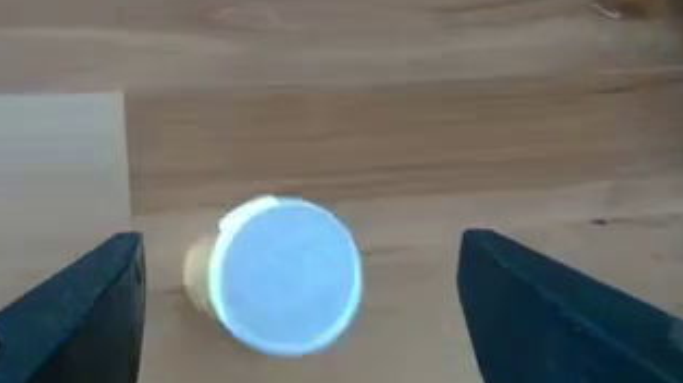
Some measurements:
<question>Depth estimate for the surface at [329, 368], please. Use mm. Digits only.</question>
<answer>193</answer>
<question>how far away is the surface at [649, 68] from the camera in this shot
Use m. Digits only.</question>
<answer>0.243</answer>
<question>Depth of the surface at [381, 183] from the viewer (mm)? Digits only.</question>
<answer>204</answer>
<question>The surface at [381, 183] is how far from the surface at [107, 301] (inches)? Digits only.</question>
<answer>5.1</answer>
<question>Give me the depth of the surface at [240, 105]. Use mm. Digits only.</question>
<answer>191</answer>
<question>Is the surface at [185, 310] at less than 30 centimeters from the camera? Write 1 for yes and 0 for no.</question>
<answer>1</answer>
